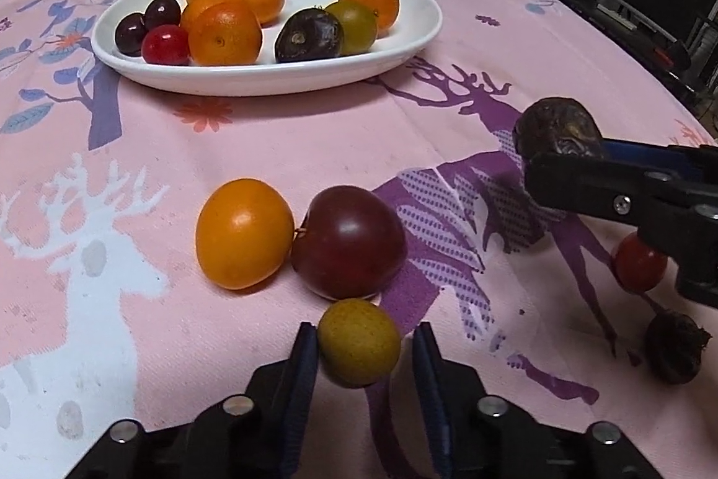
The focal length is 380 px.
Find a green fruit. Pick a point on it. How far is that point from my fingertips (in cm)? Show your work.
Where the fingertips would meet: pixel (363, 340), depth ≈ 13.1 cm
Green fruit: pixel (360, 340), depth ≈ 10.7 cm
Forward = object depth - fingertip depth = 10.7 - 13.1 = -2.4 cm
Right of the fingertips ≈ -0.1 cm
Down from the fingertips ≈ -0.6 cm
Distance = √(forward² + right² + down²) = √((-2.4)² + (-0.1)² + (-0.6)²) = 2.5 cm
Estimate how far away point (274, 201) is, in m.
0.124
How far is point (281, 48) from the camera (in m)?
0.191
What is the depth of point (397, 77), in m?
0.225
